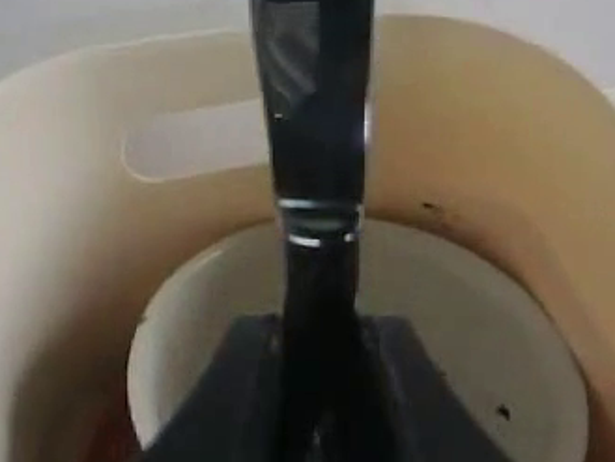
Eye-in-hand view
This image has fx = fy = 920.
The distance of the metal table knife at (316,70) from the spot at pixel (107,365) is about 9in.
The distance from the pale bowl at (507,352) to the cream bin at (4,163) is 6in.
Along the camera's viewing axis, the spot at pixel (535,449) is 10in out.
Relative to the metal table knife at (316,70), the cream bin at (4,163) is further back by 6in.
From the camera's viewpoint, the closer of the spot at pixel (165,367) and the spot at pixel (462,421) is the spot at pixel (462,421).
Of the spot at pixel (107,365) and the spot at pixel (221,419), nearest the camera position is the spot at pixel (221,419).
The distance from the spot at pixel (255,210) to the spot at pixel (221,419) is 8in.
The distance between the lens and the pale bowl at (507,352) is 11in.
